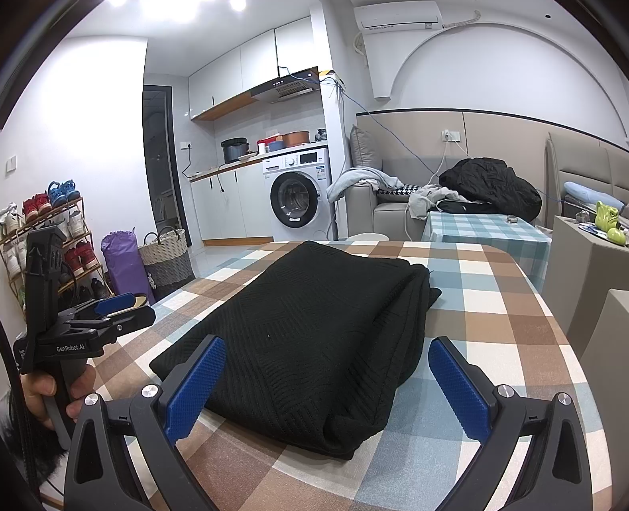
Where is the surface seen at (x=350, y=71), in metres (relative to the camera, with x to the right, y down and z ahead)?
(0.353, -1.944, 2.017)

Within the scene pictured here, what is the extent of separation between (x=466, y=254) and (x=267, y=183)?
2203mm

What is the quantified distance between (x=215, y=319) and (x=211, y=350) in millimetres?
214

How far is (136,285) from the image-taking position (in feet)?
4.816

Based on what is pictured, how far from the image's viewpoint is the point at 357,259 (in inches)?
17.40

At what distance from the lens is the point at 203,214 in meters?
3.152

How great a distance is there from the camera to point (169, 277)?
61.00 inches

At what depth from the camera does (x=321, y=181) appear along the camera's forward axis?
2.111 metres

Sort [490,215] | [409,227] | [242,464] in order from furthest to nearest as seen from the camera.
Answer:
[409,227] → [490,215] → [242,464]

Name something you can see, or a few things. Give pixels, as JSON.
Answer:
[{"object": "shoe rack", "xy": [79, 236]}]

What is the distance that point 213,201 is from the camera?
2988 mm

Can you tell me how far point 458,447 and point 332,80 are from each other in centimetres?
234.4

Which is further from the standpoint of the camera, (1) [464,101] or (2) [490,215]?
(1) [464,101]

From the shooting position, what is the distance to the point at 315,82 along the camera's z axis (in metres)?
2.144

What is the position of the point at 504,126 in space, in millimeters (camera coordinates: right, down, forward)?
(2102, -1507, 1846)

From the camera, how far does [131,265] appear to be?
56.35 inches

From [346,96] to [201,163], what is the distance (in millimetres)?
2462

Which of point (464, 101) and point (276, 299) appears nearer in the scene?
point (276, 299)
